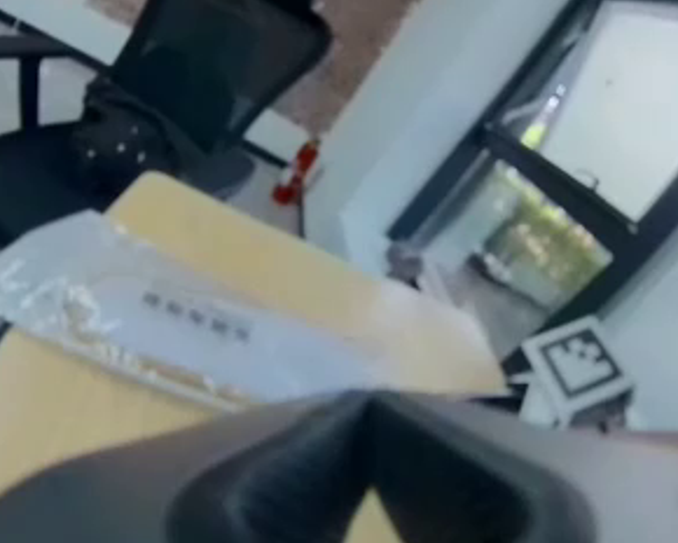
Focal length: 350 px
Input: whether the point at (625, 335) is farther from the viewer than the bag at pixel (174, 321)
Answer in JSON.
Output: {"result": true}
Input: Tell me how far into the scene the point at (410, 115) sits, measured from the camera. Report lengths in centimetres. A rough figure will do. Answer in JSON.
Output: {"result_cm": 134}
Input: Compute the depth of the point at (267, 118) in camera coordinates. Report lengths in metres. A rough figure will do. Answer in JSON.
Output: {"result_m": 2.26}
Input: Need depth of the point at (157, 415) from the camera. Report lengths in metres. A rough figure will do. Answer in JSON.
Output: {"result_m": 0.24}
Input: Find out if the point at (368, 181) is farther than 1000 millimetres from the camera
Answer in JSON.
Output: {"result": true}
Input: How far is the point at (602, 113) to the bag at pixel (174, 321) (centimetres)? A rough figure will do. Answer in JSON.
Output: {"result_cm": 138}
